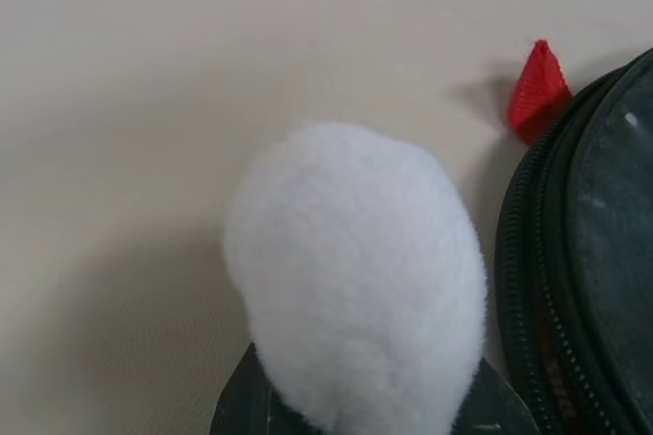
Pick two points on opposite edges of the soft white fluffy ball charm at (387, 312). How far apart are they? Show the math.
True span ≈ 3.1 cm
Endpoints: (264, 367), (484, 270)
Span in the image = √((484 - 264)² + (367 - 270)²) = 240 px
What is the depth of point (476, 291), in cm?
6.4
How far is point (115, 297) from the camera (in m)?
0.106
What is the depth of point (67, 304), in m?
0.106
